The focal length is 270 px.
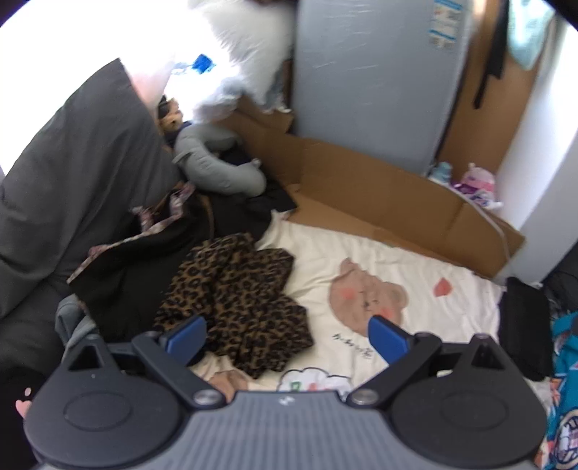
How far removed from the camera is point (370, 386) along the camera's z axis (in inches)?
2.56

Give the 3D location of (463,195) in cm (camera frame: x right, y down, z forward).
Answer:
(48.3, -15.9, 60.4)

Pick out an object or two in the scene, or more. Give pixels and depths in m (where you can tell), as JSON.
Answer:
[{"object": "cream bedsheet", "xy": [415, 318], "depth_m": 0.619}, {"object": "dark grey pillow", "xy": [72, 174], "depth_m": 0.421}, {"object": "upright grey mattress", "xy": [369, 80], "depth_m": 0.568}, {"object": "grey neck pillow", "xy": [213, 159], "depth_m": 0.650}, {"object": "black bag", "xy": [524, 325]}, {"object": "teal garment", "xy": [564, 391]}]

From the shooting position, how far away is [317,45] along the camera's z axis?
0.55 m

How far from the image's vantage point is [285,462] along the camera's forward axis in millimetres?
39

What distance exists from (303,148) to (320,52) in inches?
12.18

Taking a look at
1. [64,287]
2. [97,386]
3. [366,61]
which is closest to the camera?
[97,386]

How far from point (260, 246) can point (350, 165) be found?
361 mm

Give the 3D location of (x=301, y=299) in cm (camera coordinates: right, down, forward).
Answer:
(3.2, 11.4, 63.4)

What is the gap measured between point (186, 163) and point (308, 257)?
0.41m

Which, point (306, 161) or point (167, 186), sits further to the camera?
point (306, 161)

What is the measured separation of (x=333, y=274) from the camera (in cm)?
68.5

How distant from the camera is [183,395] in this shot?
0.06 meters

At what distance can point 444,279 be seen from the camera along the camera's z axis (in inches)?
27.45

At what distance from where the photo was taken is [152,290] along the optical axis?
49.8 centimetres

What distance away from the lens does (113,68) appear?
16.82 inches

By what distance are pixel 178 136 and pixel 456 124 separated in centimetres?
91.7

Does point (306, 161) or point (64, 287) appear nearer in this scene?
point (64, 287)
